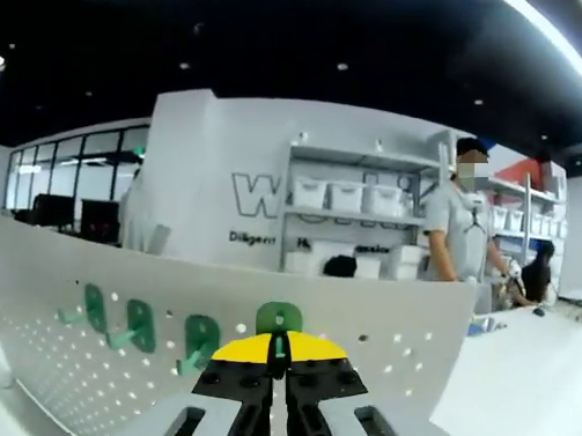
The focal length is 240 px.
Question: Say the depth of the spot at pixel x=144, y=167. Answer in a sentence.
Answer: The spot at pixel x=144, y=167 appears at a camera distance of 8 ft.

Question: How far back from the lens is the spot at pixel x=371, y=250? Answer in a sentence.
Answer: The spot at pixel x=371, y=250 has a depth from the camera of 8 ft.

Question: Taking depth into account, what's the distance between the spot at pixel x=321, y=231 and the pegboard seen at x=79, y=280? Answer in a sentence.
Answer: The straight-line distance between the spot at pixel x=321, y=231 and the pegboard seen at x=79, y=280 is 8 ft.

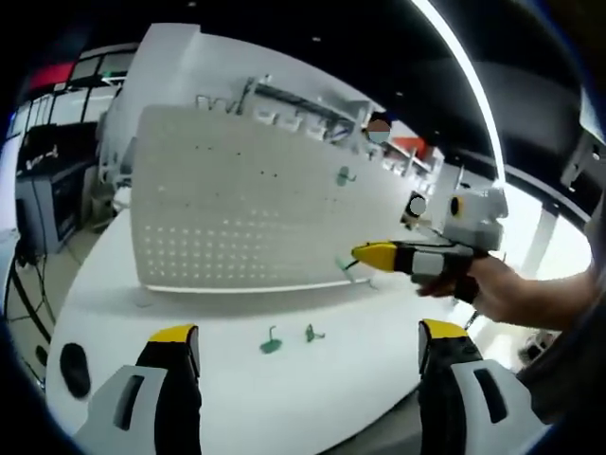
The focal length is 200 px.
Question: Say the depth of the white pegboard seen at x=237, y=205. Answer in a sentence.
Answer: The white pegboard seen at x=237, y=205 appears at a camera distance of 1 ft.

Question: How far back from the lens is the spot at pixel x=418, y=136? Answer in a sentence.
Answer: The spot at pixel x=418, y=136 has a depth from the camera of 12 ft.

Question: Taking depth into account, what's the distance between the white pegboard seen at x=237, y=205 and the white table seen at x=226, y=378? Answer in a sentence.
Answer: The straight-line distance between the white pegboard seen at x=237, y=205 and the white table seen at x=226, y=378 is 1 ft.

